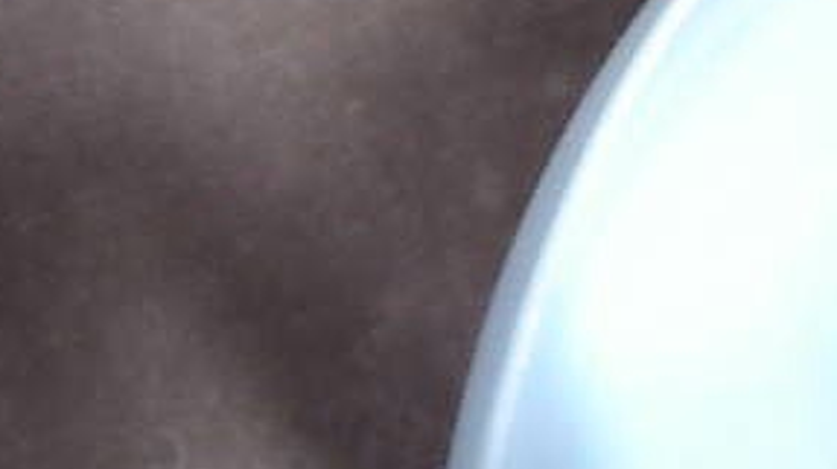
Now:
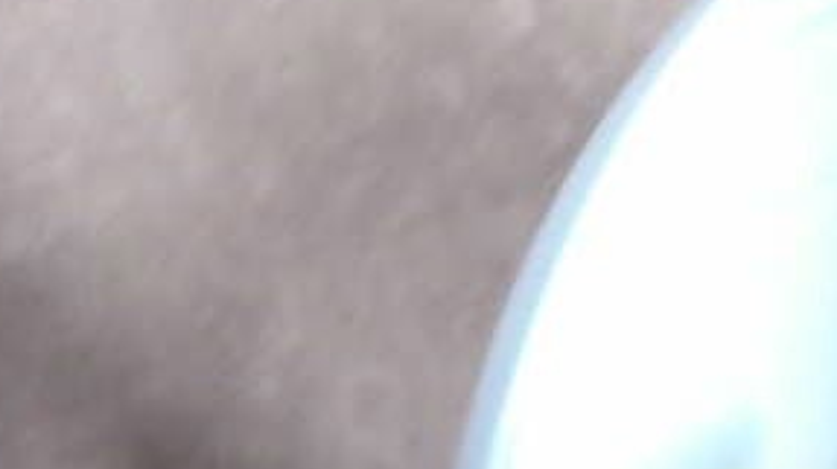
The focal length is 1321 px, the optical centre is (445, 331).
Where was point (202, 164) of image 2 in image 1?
hidden
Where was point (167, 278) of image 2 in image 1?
hidden
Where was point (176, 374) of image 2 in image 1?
hidden
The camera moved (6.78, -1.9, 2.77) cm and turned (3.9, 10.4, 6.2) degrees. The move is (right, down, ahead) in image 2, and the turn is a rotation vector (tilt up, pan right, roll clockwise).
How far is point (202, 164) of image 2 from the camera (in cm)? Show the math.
Match in image 1: hidden, so can't triangulate
Estimated depth ~ 35.9 cm
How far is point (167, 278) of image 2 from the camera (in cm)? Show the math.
Match in image 1: hidden, so can't triangulate
Estimated depth ~ 34.1 cm
